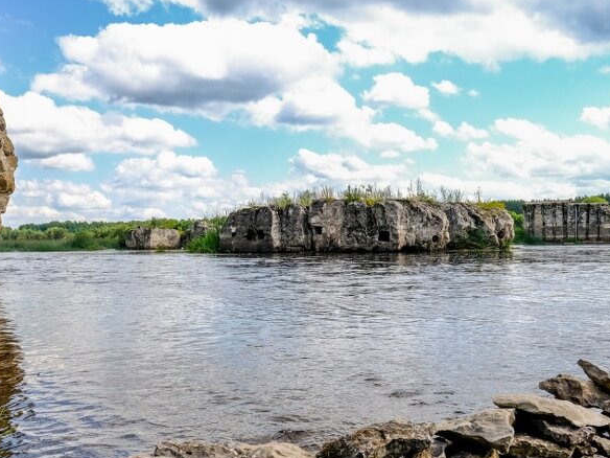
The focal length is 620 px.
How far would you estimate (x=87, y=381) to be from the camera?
27.7 feet

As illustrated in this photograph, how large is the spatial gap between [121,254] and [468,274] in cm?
3865

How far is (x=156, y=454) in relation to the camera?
184 inches

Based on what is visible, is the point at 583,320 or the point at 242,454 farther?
the point at 583,320

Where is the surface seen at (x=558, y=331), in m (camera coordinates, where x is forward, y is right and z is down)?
(12.24, 5.11, 2.10)

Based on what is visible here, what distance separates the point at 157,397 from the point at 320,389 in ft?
6.91

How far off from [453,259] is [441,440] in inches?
1450

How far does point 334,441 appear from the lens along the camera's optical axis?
5.11 metres

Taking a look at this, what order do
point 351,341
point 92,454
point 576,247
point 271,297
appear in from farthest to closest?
point 576,247 → point 271,297 → point 351,341 → point 92,454

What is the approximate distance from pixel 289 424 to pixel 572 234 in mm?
79102

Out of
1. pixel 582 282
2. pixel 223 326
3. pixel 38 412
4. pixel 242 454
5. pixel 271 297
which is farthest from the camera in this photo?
pixel 582 282

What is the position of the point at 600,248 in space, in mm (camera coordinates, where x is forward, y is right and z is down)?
(58004, 27794, 1992)

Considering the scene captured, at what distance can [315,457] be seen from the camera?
5097mm

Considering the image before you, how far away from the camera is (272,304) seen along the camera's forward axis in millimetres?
17166

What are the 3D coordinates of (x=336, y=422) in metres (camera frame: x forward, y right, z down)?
(6.67, 0.36, 2.16)

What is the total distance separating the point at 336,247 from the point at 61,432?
47.9 metres

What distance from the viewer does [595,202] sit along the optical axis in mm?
76512

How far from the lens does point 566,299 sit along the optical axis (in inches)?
692

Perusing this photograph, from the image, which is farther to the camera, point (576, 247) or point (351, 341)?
point (576, 247)

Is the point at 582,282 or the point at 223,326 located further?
the point at 582,282

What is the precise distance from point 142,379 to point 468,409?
176 inches

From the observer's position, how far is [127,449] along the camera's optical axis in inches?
227

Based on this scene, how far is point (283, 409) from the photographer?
7195mm
